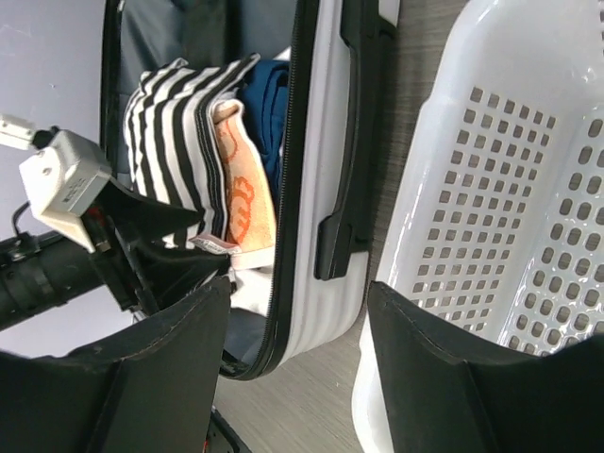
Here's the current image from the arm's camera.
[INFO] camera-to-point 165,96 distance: 367 millimeters.
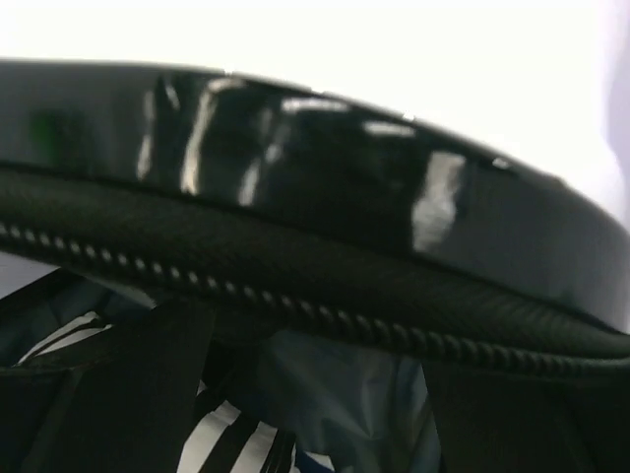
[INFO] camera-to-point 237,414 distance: 325 millimeters.
